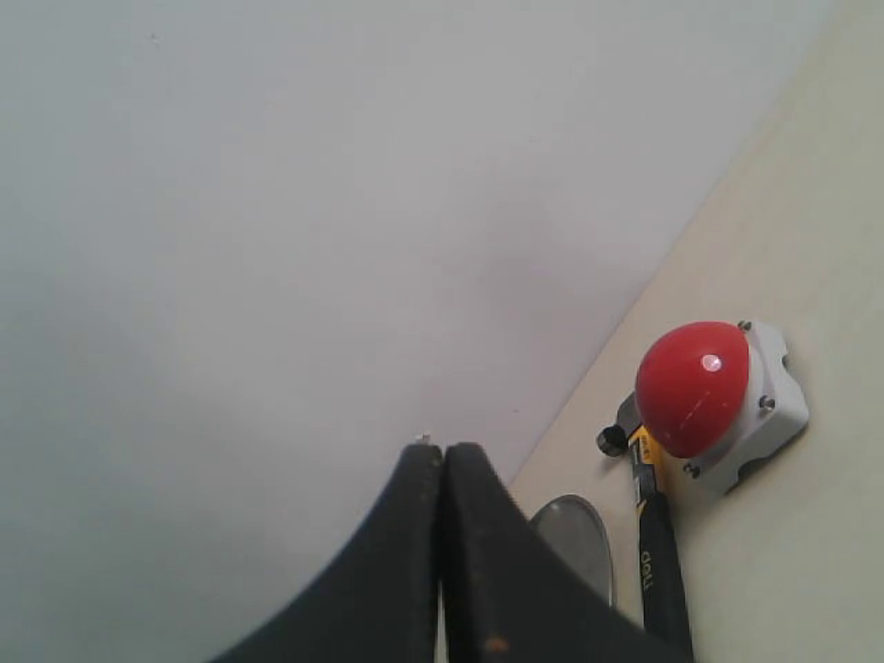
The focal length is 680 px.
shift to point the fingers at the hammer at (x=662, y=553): Right: 5.8 in; down: 9.1 in
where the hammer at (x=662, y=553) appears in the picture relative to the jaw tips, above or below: Below
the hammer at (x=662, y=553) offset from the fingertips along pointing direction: 10.1 in
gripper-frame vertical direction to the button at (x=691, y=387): Down
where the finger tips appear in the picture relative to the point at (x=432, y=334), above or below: Below
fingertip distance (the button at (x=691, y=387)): 13.0 in
